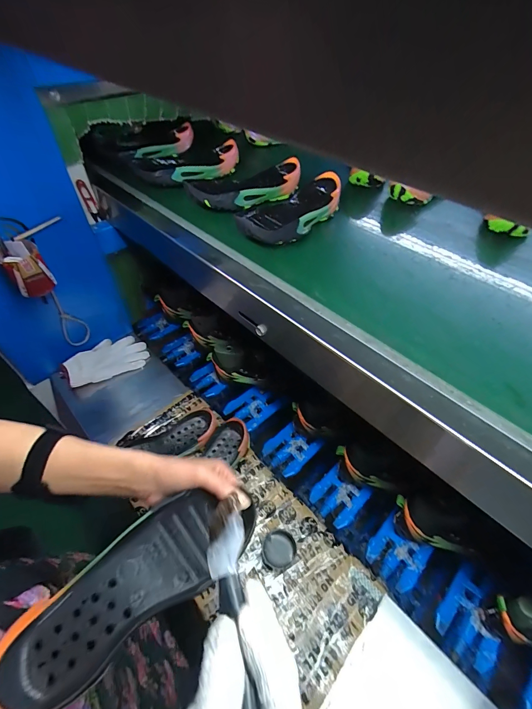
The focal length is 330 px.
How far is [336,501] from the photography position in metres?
0.664

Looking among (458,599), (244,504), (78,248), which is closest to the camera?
(244,504)

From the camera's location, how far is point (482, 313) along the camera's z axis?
0.455 m

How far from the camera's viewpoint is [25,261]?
60.1 cm

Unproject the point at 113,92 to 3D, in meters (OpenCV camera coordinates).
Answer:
(-0.288, -0.495, 0.615)

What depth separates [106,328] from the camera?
90.4 cm

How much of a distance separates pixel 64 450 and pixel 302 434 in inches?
19.95

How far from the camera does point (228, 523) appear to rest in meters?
0.248

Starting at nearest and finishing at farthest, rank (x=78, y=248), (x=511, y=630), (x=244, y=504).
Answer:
(x=244, y=504)
(x=511, y=630)
(x=78, y=248)

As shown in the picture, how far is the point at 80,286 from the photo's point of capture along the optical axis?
81.2 cm

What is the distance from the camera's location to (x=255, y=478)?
0.662 m

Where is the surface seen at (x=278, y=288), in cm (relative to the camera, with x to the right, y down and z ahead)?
(1.7, -9.2, 45.2)

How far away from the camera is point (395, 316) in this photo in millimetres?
491

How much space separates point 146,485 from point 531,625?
0.601 metres

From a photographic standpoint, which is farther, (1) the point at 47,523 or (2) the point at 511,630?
(1) the point at 47,523

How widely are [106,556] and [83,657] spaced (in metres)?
0.073

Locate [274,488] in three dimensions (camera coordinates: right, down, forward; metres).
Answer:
(0.017, 0.268, 0.649)

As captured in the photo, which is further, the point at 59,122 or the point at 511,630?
the point at 59,122

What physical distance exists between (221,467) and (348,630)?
1.213ft

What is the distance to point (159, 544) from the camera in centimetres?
33.6

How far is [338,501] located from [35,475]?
0.531 m

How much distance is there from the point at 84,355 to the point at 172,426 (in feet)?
1.013

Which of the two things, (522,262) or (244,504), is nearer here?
(244,504)
